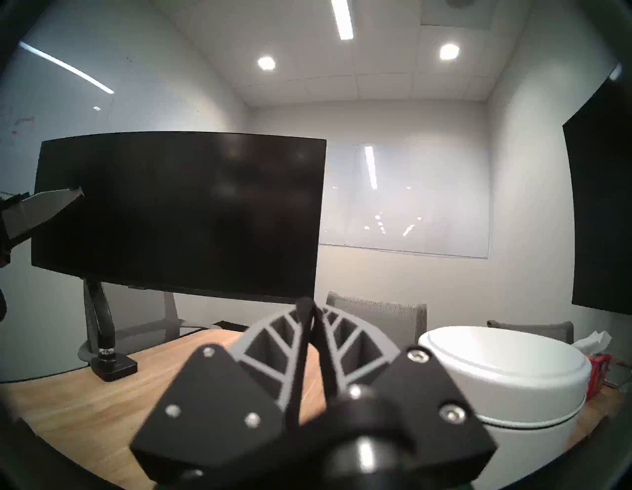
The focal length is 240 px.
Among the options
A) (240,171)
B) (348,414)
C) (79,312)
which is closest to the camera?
(348,414)

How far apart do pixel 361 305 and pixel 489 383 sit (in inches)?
38.09

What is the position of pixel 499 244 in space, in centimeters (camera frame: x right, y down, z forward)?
(176.6, 4.8, 207.4)

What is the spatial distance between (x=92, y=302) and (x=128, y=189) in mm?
316

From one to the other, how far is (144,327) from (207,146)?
0.96 meters

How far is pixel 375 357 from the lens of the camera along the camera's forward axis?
0.08 m

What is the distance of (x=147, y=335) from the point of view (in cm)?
100.6

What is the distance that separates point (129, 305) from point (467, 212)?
2896 mm

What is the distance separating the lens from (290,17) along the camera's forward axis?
5.905ft

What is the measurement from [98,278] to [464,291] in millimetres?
2796

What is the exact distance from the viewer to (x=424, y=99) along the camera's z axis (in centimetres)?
266.8

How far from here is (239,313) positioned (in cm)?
306.0

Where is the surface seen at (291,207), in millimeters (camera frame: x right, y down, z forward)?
(-44, -68, 503)

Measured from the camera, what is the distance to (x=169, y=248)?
0.50m

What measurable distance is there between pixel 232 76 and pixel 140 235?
9.860ft

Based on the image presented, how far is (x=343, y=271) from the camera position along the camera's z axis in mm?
2740

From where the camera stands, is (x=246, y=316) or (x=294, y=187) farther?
(x=246, y=316)

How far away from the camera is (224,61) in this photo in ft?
7.97

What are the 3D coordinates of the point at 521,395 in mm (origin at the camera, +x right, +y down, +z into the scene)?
(135, 101, 121)

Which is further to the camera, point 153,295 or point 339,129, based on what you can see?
point 339,129

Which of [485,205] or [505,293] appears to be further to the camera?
[485,205]

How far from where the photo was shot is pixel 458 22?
5.014 ft

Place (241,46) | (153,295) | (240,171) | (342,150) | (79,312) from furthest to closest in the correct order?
(342,150) > (241,46) > (79,312) > (153,295) > (240,171)
